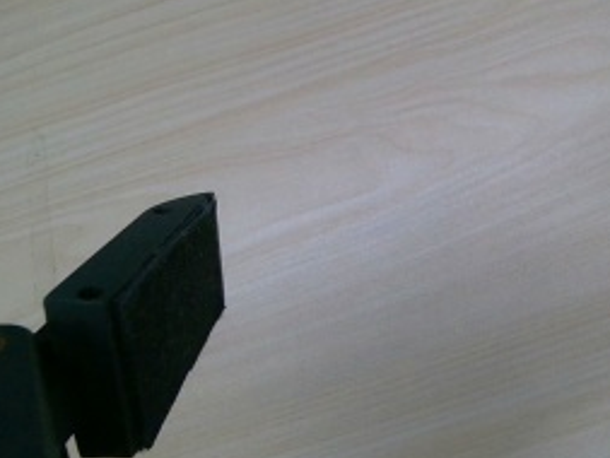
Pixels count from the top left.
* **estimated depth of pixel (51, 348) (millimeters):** 78
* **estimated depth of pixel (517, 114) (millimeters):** 202
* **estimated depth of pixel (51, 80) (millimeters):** 277
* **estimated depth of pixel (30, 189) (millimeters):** 255
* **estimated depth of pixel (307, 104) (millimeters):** 232
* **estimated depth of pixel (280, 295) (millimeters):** 204
